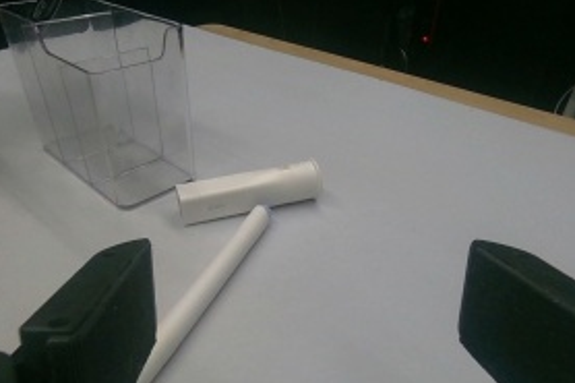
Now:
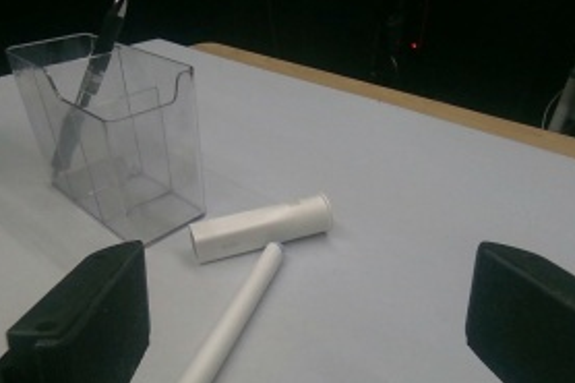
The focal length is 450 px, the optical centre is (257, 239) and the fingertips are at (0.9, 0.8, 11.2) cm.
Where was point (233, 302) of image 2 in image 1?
[214, 260]
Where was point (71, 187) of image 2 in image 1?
[61, 151]
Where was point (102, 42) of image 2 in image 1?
[94, 0]
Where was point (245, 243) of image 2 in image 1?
[231, 205]
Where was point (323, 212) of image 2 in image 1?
[313, 178]
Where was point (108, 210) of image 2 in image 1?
[97, 173]
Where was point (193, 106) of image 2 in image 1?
[182, 65]
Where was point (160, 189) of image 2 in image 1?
[150, 155]
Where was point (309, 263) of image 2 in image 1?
[295, 229]
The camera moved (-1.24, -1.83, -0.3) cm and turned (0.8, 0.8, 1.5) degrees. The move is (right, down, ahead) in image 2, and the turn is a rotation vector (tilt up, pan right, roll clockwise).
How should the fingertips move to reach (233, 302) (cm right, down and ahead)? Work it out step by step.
Same point in image 1: (214, 260)
Lens distortion: small
Without the rotation = (214, 260) rotated by (-0.8, -0.8, -1.5) degrees = (208, 268)
Shift in y = 268 − 302 = -34 px
Pixels from centre = 268 − 239 = 29 px
Depth = (focal length × move down − pixels from centre × move ahead) ÷ shift = (450 × (-1.83) − 29 × (-0.3)) ÷ (-34) = (-823.5 − (-8.7)) ÷ (-34) = -814.8 ÷ (-34) = 24.0 cm
Right of the camera = (x − centre x) × depth ÷ focal length = (233 − 257) × 24.0 ÷ 450 = -1.3 cm
Down from the camera = (y − centre y) × depth ÷ focal length = (302 − 239) × 24.0 ÷ 450 = 3.4 cm
From the fingertips = (right, down, depth) − fingertips = (-1.3, 3.4, 24.0) − (0.9, 0.8, 11.2) = (-2.2, 2.6, 12.8) cm
Between the fingers? no
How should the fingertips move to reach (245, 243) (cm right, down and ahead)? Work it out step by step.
Same point in image 1: (231, 205)
Lens distortion: small
Without the rotation = (231, 205) rotated by (-0.8, -0.8, -1.5) degrees = (224, 212)
Shift in y = 212 − 243 = -31 px
Pixels from centre = 212 − 239 = -27 px
Depth = (focal length × move down − pixels from centre × move ahead) ÷ shift = (450 × (-1.83) − (-27) × (-0.3)) ÷ (-31) = (-823.5 − 8.1) ÷ (-31) = -831.6 ÷ (-31) = 26.8 cm
Right of the camera = (x − centre x) × depth ÷ focal length = (245 − 257) × 26.8 ÷ 450 = -0.7 cm
Down from the camera = (y − centre y) × depth ÷ focal length = (243 − 239) × 26.8 ÷ 450 = 0.2 cm
From the fingertips = (right, down, depth) − fingertips = (-0.7, 0.2, 26.8) − (0.9, 0.8, 11.2) = (-1.6, -0.6, 15.6) cm
Between the fingers? no
